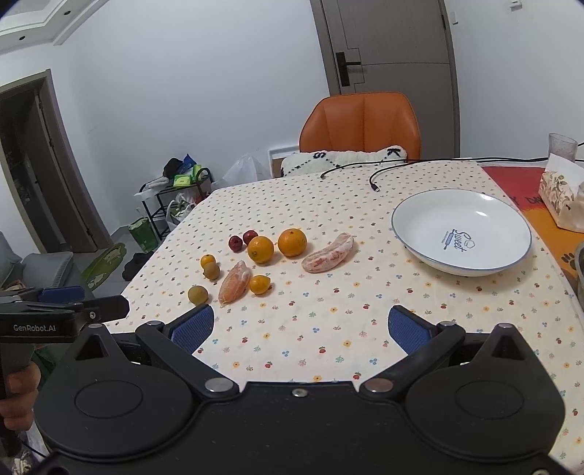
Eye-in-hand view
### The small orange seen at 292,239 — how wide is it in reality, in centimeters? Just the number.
4.2

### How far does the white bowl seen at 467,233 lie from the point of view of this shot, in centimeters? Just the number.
34.9

